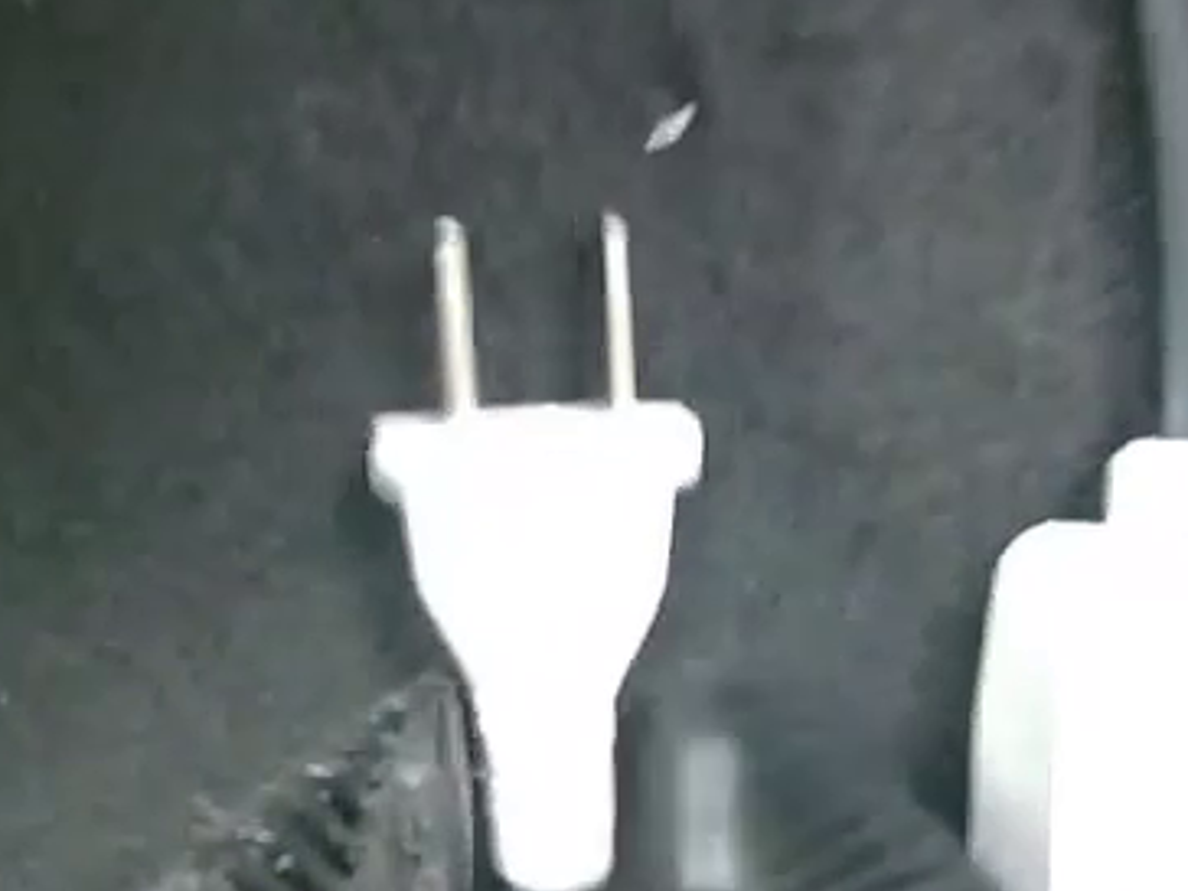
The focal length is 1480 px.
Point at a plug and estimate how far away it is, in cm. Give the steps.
Pixel: (533, 504)
Opposite edges: (418, 587), (672, 505)
Apparent span = sqrt((672 - 418)^2 + (587 - 505)^2) = 267 px
Actual span ≈ 2.0 cm
Depth = focal length * actual span / apparent span = 1480 * 2.0 / 267 = 11.1 cm
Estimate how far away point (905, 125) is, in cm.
11.9
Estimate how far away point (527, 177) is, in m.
0.116
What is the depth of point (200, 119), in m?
0.112
